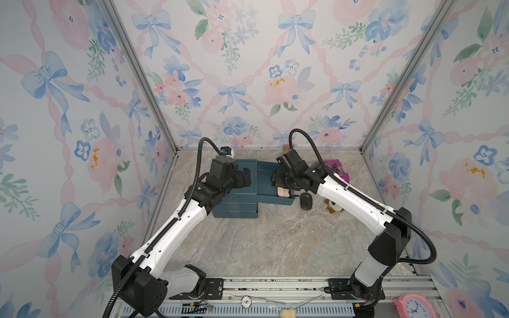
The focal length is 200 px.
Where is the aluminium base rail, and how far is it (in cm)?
(311, 291), 76.7 cm
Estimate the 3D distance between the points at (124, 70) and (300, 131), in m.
0.763
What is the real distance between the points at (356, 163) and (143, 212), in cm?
117.8
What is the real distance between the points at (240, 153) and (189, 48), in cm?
58.9
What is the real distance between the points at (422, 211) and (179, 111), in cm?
123.6
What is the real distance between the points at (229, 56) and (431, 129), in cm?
88.5
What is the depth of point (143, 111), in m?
0.955
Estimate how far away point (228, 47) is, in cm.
83.9
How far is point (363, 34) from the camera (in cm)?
80.1
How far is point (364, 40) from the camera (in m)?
0.814
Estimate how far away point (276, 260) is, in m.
0.826
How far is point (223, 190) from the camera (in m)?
0.589
